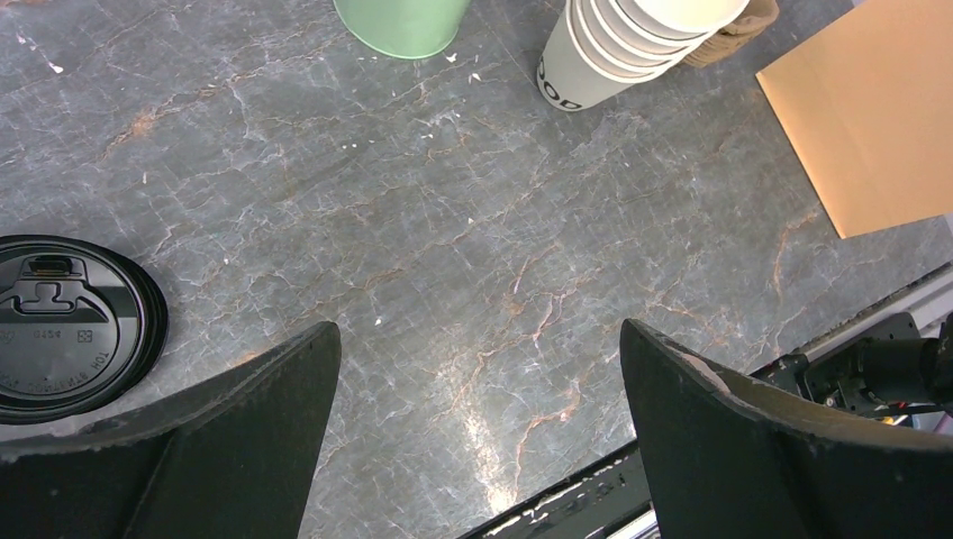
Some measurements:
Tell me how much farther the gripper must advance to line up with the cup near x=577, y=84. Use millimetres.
265 mm
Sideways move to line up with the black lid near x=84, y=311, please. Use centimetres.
20.8 cm to the left
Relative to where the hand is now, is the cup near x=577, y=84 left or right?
right
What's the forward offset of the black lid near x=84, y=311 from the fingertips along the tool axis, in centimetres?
6.5 cm
